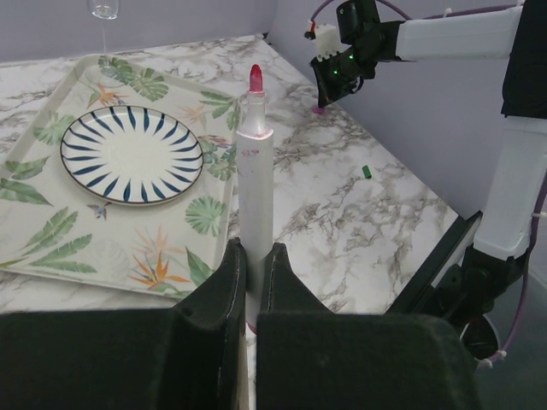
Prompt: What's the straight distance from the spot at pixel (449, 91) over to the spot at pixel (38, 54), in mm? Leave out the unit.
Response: 802

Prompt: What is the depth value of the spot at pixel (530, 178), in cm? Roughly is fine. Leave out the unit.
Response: 42

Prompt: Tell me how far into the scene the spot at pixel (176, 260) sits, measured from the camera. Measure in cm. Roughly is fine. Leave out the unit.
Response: 45

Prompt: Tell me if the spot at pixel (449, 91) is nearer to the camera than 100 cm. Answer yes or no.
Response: Yes

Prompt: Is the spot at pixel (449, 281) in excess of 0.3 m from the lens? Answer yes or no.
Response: Yes

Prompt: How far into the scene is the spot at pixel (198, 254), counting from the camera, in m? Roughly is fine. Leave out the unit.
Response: 0.47

